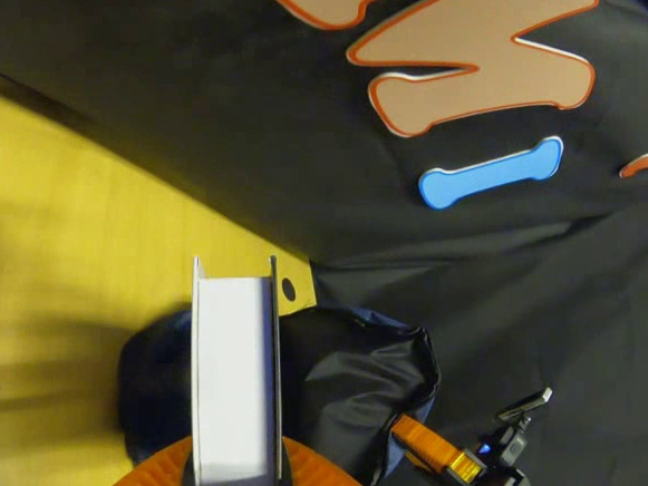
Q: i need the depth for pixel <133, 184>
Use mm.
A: 424 mm.
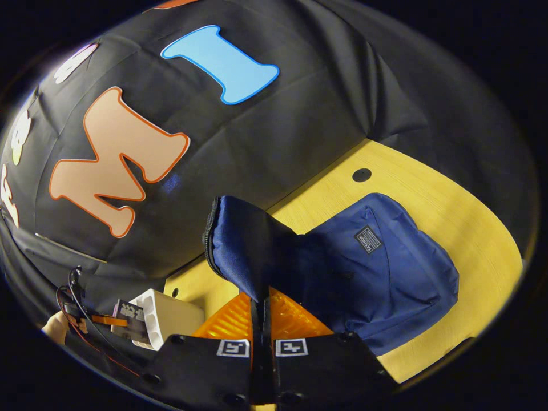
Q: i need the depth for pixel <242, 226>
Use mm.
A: 159 mm.
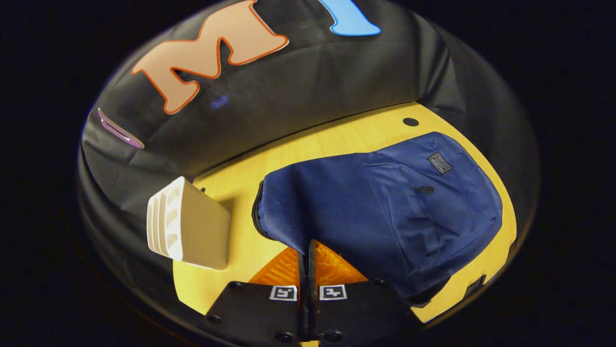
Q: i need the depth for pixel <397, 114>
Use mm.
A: 441 mm.
